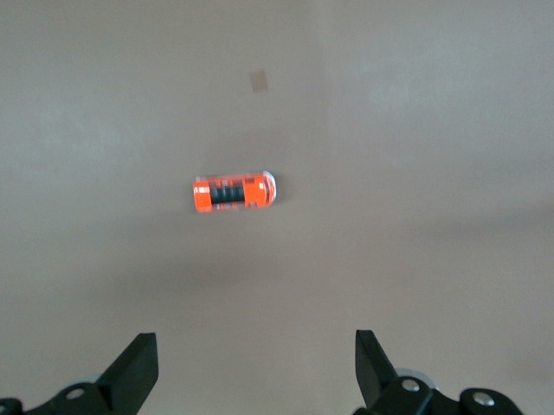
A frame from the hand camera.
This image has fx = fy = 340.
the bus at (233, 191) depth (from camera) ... 497mm.
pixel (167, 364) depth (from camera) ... 611mm.
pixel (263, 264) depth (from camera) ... 564mm.
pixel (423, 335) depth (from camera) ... 584mm.
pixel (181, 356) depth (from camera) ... 607mm.
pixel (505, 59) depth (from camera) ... 485mm.
